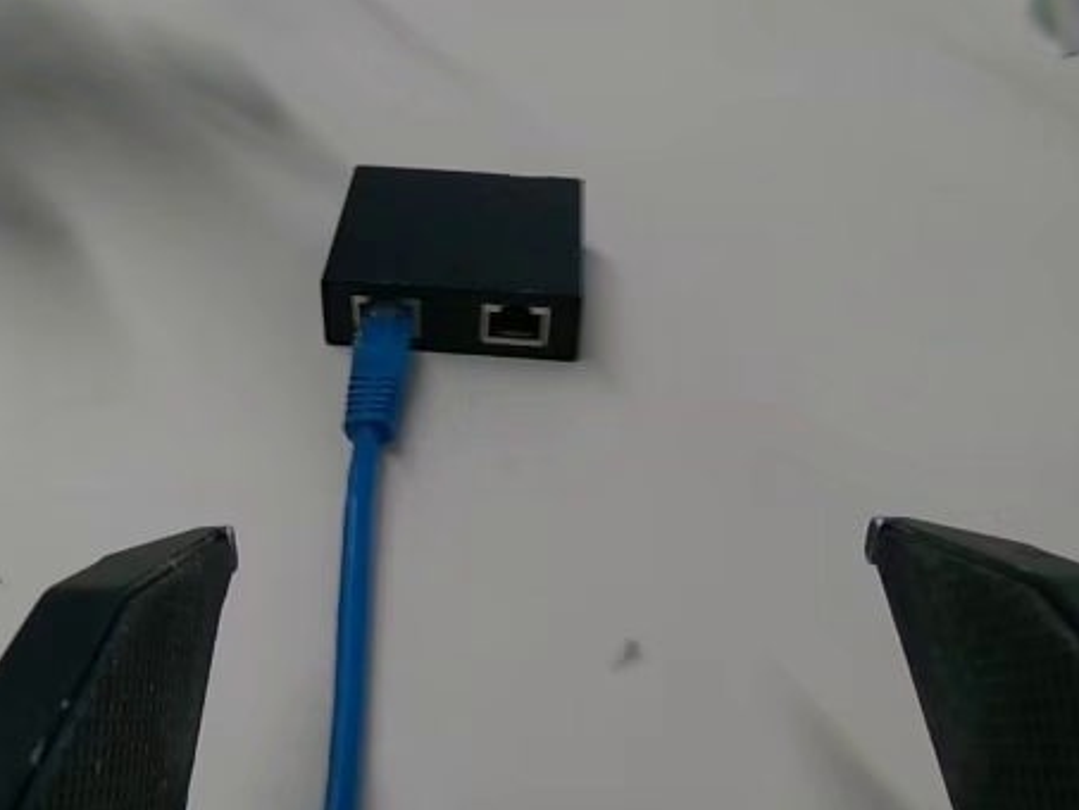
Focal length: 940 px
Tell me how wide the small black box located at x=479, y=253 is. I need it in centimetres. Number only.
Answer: 5.3
